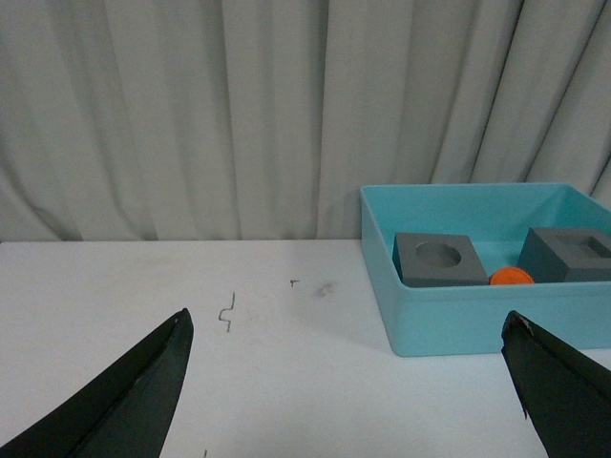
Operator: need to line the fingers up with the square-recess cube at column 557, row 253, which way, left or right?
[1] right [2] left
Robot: [1] right
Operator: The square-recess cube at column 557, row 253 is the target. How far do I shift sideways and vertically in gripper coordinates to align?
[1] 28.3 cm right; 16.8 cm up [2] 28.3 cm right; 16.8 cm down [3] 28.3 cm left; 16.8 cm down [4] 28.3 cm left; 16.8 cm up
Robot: [2] 28.3 cm right; 16.8 cm down
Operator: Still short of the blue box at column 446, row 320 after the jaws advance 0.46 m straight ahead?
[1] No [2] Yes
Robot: [1] No
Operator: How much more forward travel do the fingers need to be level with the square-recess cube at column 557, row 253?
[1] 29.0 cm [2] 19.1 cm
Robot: [1] 29.0 cm
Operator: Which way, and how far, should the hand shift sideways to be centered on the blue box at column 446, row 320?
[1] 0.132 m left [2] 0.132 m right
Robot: [2] 0.132 m right
